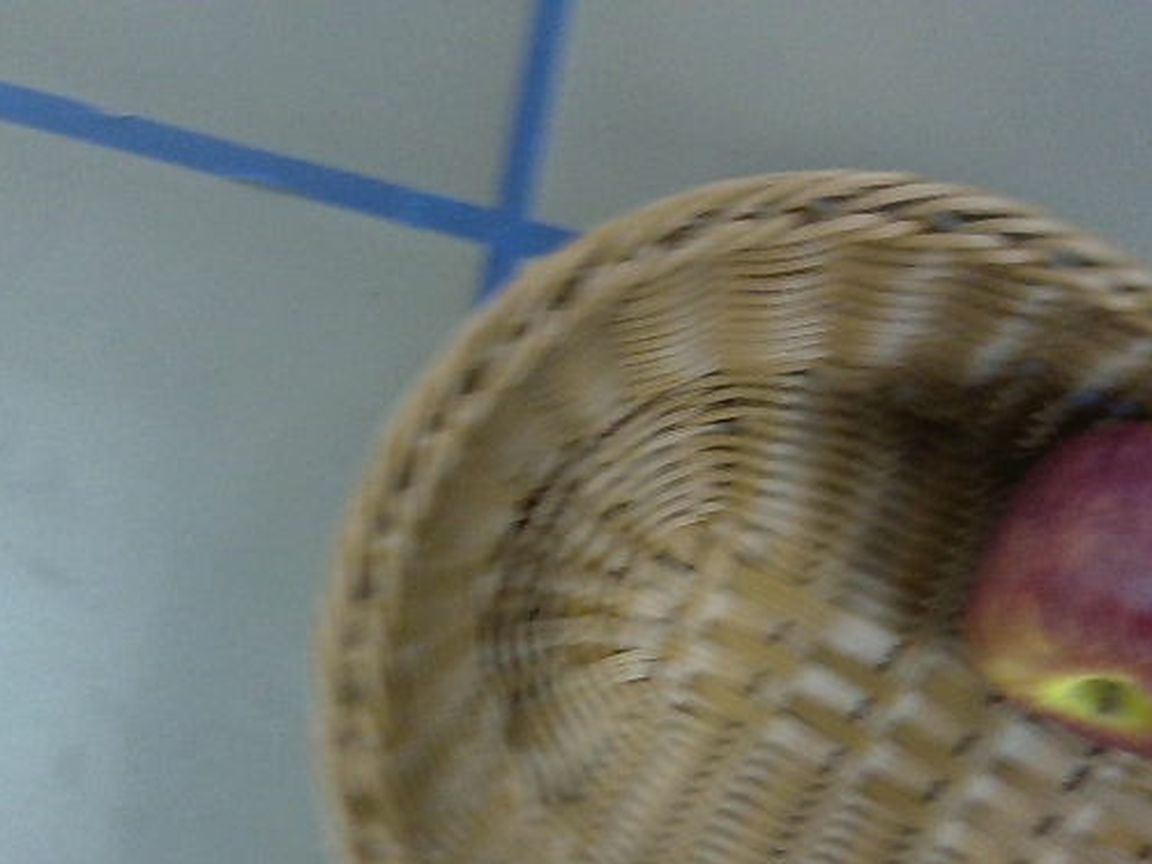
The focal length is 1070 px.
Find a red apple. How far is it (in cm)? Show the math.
Location: (1127, 593)
Edges: (1123, 422), (1123, 747)
Size in the image = 747 − 422 = 325 px
Physical size ≈ 8.1 cm
Depth = focal length × physical size ÷ size in the image = 1070 × 8.1 ÷ 325 = 26.7 cm
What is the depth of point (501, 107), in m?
0.298
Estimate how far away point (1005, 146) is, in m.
0.297
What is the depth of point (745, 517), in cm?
29.6
